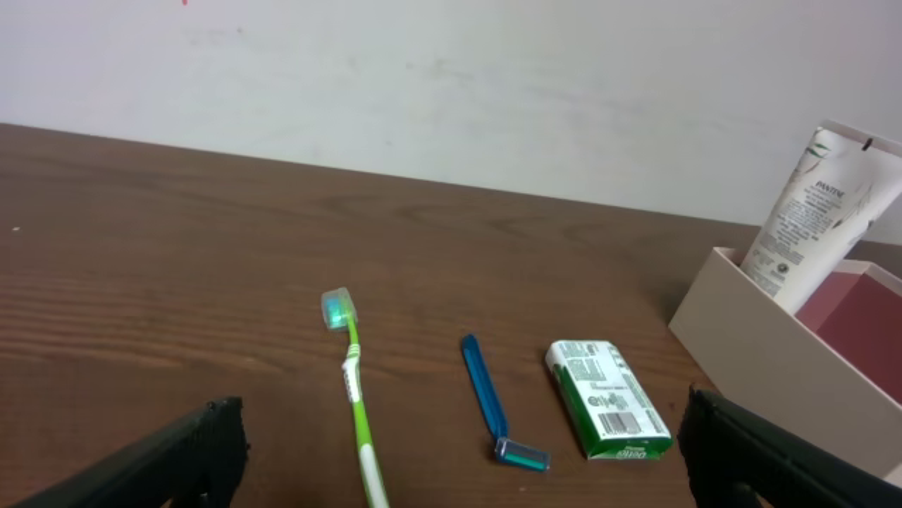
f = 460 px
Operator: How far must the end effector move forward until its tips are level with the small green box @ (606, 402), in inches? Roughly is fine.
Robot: 6
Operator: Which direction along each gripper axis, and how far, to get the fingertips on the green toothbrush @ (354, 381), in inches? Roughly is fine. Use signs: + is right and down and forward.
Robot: [-3, 5, 6]
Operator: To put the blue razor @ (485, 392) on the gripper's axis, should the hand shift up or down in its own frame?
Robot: down
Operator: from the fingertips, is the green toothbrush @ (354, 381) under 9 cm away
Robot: no
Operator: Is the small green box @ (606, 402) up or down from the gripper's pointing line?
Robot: down
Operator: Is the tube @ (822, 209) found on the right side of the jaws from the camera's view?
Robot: yes
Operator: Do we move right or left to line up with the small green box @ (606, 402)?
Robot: right
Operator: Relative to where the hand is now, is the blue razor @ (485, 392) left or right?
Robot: right
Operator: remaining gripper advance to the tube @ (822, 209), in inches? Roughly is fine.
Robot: 9
